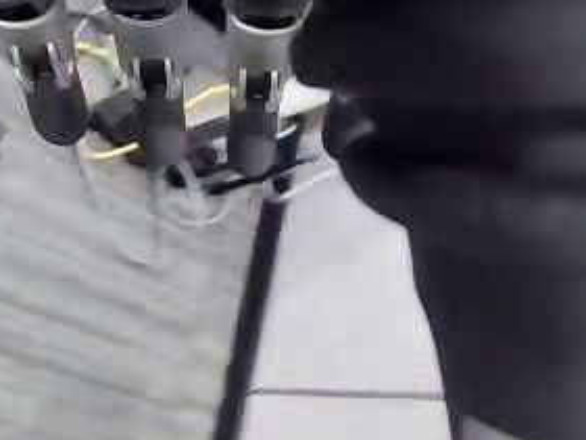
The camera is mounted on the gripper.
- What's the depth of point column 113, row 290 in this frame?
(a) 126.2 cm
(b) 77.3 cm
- b
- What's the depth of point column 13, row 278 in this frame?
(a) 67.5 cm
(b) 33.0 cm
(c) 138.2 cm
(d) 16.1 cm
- a
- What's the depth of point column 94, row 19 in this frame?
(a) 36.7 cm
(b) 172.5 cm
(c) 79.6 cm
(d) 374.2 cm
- c
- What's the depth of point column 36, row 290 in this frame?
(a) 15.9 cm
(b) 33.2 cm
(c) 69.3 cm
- c
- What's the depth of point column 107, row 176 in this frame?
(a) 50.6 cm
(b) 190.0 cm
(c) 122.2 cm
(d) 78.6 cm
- d
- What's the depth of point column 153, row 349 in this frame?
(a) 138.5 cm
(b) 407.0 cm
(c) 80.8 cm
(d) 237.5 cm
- c
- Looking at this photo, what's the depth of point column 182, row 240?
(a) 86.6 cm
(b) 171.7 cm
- a
